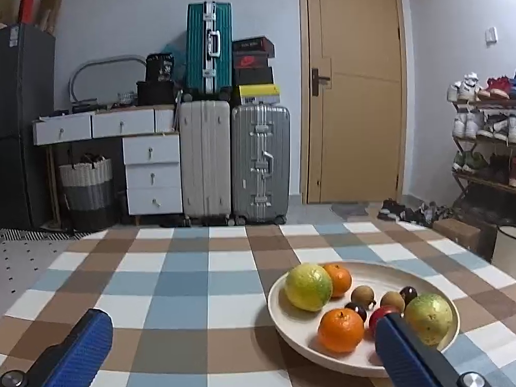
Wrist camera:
camera depth of the shoe rack: 55.9 inches
breadth of the green fruit located at (307, 282): 2.2 inches
distance the shoe rack located at (492, 103) to the green fruit located at (307, 282): 78.9 inches
the green fruit located at (307, 282) distance from lens: 14.2 inches
shallower of the orange located at (341, 328) and the white plate located at (296, 324): The orange
